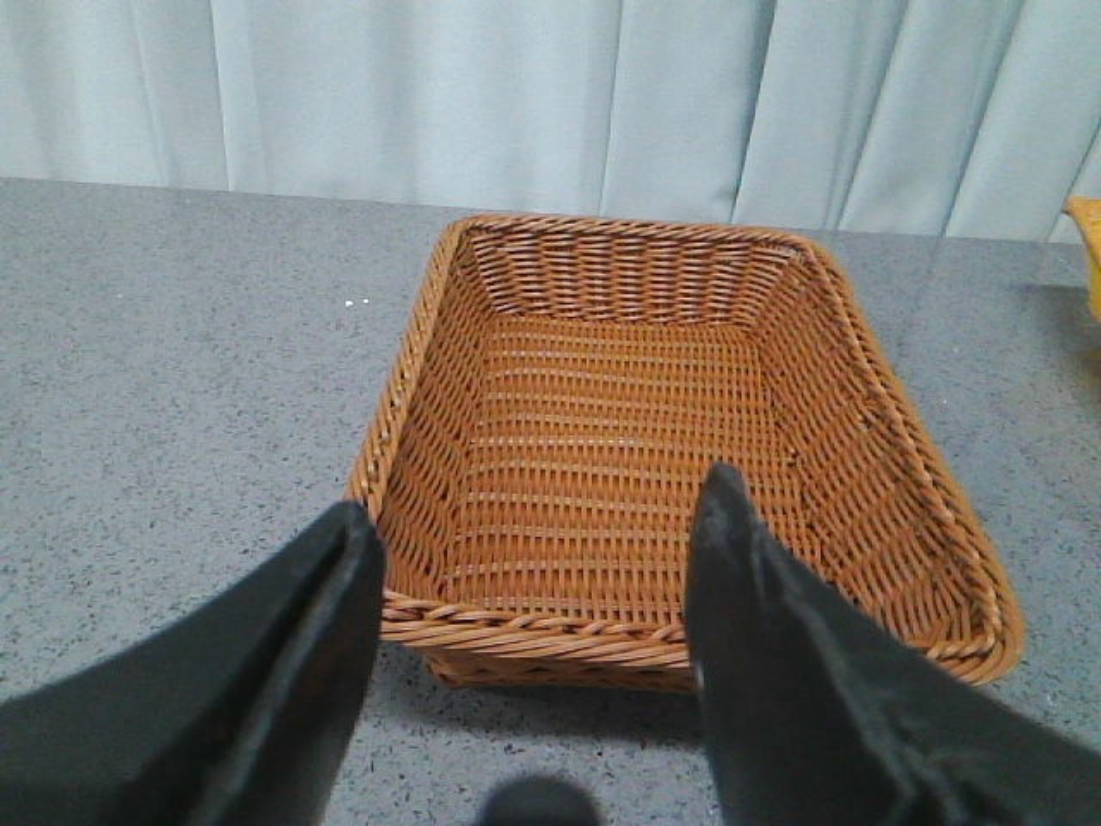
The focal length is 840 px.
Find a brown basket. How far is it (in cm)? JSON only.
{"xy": [587, 360], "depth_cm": 51.2}
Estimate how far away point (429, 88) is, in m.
0.674
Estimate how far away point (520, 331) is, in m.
0.536
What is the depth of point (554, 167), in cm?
71.1
